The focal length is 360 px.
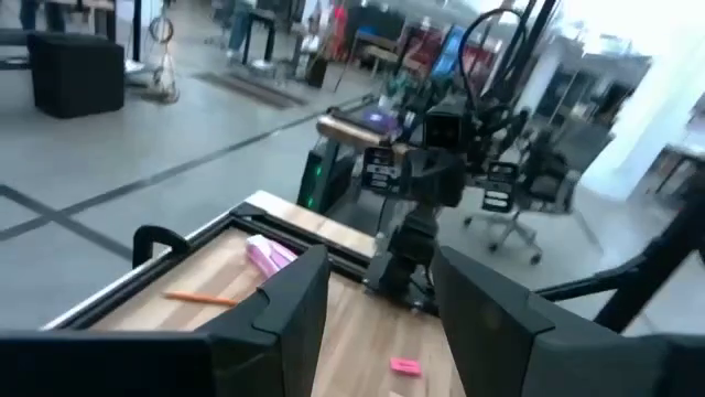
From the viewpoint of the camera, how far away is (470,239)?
293.6cm

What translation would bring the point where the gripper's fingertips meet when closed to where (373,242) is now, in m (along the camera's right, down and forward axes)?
(0.036, 0.079, 0.754)

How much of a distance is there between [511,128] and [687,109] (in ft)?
17.195

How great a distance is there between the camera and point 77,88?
2877 mm

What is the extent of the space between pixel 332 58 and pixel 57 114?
358.3cm

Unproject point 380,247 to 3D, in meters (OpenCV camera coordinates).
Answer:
(0.059, 0.105, 0.811)

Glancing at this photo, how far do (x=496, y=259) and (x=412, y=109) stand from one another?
1.649 meters

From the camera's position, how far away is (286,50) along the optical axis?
5.681m

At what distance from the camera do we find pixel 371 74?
5.295 metres

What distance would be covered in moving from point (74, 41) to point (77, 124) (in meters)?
0.643

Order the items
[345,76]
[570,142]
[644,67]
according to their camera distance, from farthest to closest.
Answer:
[345,76]
[644,67]
[570,142]

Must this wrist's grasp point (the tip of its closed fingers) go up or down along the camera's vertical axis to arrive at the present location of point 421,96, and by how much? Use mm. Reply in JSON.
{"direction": "up", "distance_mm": 556}

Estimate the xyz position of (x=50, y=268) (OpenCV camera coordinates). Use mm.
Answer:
(-1367, 302, 1583)

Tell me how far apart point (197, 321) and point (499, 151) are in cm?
49.5

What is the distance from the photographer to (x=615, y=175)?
457.5 centimetres

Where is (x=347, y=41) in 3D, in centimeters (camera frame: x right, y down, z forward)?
(-10.5, -234.7, 522.9)

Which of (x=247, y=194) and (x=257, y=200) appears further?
(x=247, y=194)

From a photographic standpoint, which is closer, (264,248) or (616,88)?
(264,248)

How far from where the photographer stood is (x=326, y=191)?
2.122 meters

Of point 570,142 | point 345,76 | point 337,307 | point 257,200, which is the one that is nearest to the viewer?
point 337,307

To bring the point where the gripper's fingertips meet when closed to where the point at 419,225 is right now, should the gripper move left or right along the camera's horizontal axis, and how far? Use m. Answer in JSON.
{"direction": "right", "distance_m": 0.107}

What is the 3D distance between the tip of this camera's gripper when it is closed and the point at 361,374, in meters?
0.495

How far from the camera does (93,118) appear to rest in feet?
9.955

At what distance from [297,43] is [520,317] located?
19.749 feet

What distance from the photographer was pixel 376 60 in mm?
5222

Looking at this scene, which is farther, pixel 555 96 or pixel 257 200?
pixel 555 96

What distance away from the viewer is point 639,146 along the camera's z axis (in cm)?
436.6
